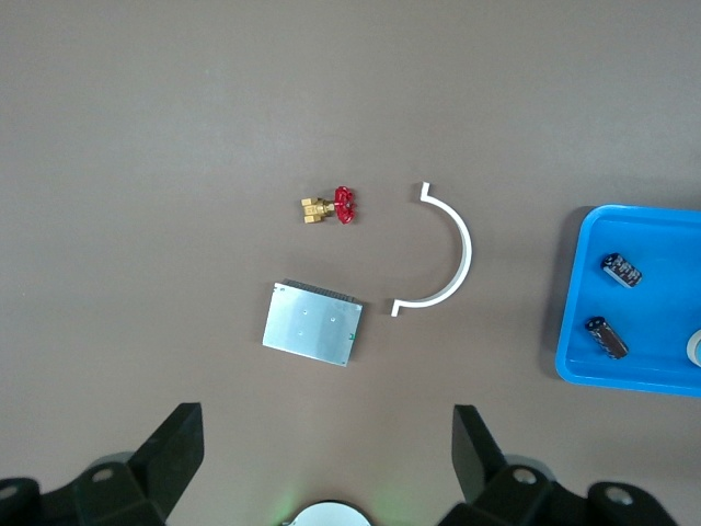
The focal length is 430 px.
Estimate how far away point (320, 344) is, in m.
0.623
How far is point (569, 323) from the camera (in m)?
0.599
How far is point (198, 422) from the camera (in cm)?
14.9
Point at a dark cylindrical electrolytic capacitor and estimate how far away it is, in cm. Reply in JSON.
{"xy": [597, 326], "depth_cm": 60.4}
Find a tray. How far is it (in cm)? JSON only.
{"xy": [655, 315], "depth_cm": 61.9}
